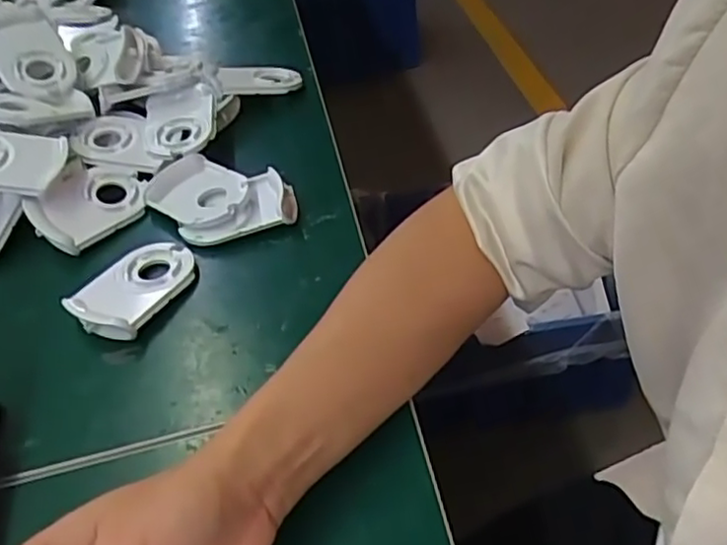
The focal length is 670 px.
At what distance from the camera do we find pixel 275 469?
0.301m

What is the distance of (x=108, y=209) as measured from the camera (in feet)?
1.696

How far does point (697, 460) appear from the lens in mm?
281

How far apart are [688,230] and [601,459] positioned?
1.230 metres

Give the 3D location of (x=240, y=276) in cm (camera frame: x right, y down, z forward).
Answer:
(-8.6, 0.3, 46.8)

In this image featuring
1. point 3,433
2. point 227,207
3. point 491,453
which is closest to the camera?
point 3,433

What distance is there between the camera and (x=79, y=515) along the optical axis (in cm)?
27.5

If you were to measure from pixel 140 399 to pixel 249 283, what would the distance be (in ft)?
0.340

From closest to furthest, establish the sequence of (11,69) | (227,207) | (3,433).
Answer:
1. (3,433)
2. (227,207)
3. (11,69)

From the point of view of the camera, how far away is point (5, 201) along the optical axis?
1.650ft

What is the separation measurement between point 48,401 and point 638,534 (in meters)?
0.471

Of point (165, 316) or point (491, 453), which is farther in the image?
point (491, 453)

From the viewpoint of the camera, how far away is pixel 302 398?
0.320 m

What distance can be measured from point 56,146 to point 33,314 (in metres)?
0.136

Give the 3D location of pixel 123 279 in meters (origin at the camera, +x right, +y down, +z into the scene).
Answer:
(-0.161, 0.005, 0.457)

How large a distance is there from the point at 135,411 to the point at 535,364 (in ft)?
2.787

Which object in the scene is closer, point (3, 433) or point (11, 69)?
point (3, 433)

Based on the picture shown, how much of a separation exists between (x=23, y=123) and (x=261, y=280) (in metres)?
0.251

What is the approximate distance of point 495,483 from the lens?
1.333 meters

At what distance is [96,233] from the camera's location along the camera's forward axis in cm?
50.4

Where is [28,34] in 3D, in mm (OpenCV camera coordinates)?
(-294, -209, 599)

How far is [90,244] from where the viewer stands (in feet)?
1.652

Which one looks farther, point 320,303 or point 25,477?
point 320,303
